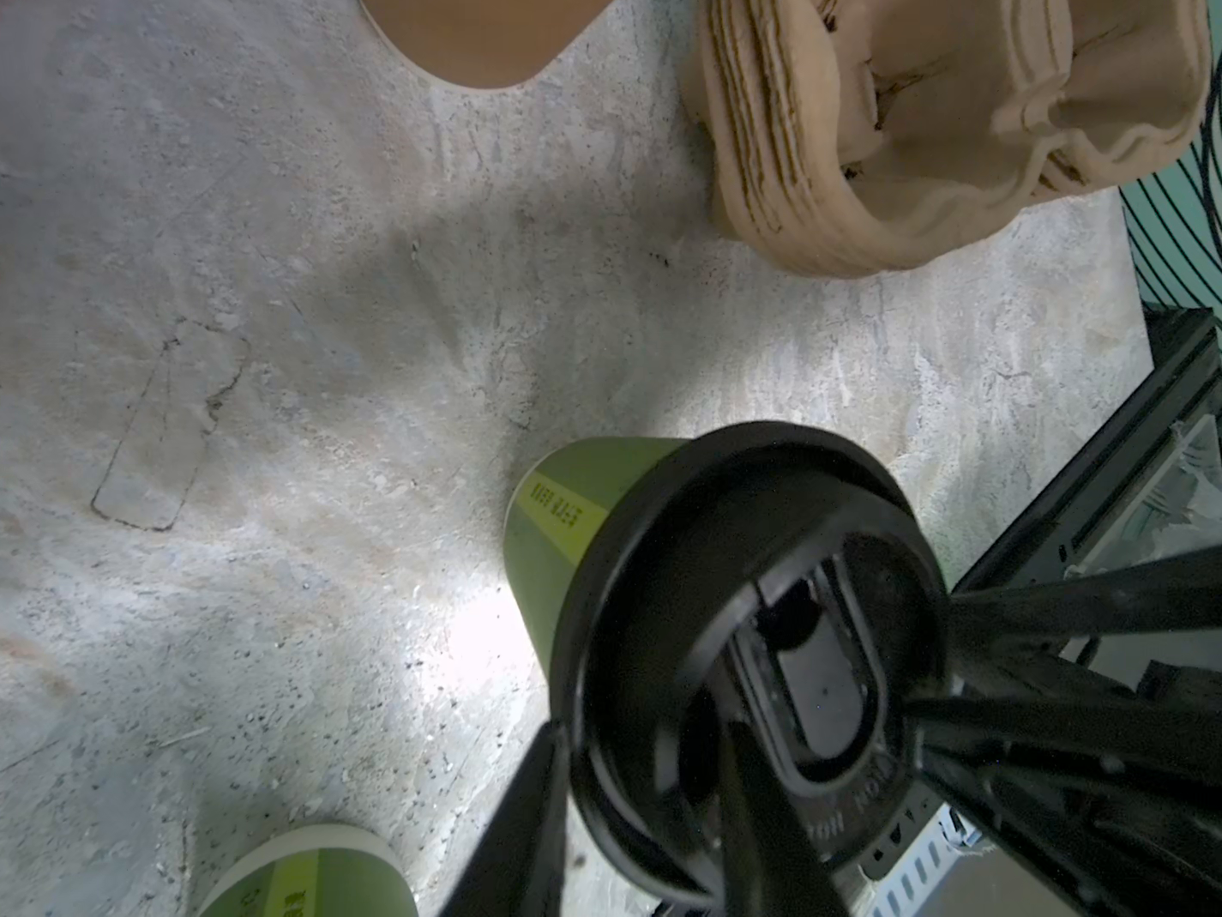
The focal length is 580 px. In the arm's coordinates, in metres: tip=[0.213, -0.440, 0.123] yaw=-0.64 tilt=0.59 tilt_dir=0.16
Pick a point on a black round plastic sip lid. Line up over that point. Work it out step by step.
Black round plastic sip lid: at (757, 586)
Going straight down, the gripper lands at: (628, 751)
Error right in the image ≈ 0.017 m
Error up in the image ≈ 0.027 m
Image right, in the arm's axes = (cos(yaw), sin(yaw)) = (cos(-0.64), sin(-0.64)) = (0.802, -0.597)
Image up, in the arm's axes = (-sin(yaw), cos(yaw)) = (0.597, 0.802)
Move = error right × image right + error up × image up = 0.017 × (0.802, -0.597) + 0.027 × (0.597, 0.802) = (0.030, 0.012) m
New position = tip + move = (0.213, -0.440) + (0.030, 0.012) = (0.243, -0.428) m
Distance to move = √(0.030² + 0.012²) = 0.032 m
Lined up before moving (within 0.02 m)? 0.032 ≥ 0.02, so no
